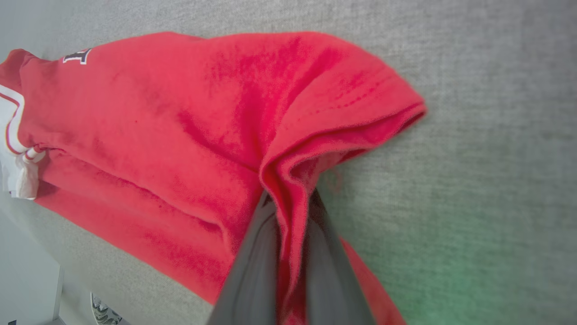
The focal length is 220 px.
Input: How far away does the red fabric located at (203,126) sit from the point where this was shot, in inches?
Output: Approx. 4.5 inches.
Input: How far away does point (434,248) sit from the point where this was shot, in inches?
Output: Approx. 3.0 inches.
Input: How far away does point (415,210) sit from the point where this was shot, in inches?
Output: Approx. 3.1 inches.
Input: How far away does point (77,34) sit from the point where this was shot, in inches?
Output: Approx. 8.2 inches.
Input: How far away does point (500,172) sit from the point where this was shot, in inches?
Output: Approx. 2.7 inches.
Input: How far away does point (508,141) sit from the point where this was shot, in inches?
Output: Approx. 2.7 inches.
